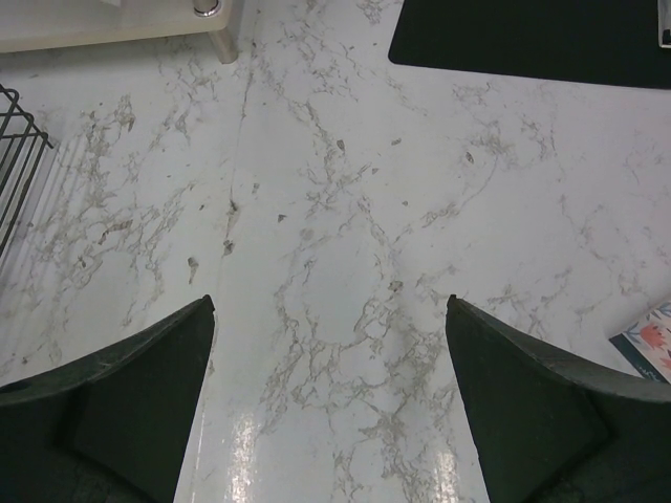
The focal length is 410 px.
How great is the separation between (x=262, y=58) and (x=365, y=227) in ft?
0.87

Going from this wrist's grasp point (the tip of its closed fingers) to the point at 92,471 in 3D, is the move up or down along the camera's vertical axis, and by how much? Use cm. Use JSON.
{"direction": "down", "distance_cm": 2.0}

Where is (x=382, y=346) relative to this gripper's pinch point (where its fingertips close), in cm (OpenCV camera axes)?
(4.1, 5.5, 18.3)

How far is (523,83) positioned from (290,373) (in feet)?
1.23

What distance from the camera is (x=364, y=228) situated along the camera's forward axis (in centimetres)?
37.9

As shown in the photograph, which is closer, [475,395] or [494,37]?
[475,395]

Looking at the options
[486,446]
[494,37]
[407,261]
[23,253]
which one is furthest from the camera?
[494,37]

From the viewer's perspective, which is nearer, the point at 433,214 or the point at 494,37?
the point at 433,214

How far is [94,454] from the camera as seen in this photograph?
76 millimetres

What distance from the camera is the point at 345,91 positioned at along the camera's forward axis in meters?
0.45

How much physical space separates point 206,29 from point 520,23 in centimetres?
35.5

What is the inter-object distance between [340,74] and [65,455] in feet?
1.52

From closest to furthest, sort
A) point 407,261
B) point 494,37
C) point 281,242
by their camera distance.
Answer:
point 407,261
point 281,242
point 494,37

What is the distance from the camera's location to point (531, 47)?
0.45 meters

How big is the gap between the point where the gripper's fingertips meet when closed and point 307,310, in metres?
0.21

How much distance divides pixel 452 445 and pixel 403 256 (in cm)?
15.5

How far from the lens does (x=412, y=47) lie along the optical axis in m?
0.47

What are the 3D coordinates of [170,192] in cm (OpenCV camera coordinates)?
(-17.0, -6.3, 42.4)

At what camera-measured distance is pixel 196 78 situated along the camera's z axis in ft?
1.61

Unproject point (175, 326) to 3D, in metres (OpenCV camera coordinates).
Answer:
(-0.045, 0.021, 0.115)

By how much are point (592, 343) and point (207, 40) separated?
53.8 centimetres

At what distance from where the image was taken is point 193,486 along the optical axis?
1.006 feet

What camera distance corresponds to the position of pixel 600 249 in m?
0.34

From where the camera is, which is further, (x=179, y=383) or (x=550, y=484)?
(x=179, y=383)

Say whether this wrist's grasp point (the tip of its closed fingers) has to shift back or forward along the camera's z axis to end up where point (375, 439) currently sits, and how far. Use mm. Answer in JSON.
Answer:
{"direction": "forward", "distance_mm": 156}

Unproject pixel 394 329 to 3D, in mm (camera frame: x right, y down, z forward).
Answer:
(50, 63, 337)

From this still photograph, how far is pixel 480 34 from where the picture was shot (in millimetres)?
464
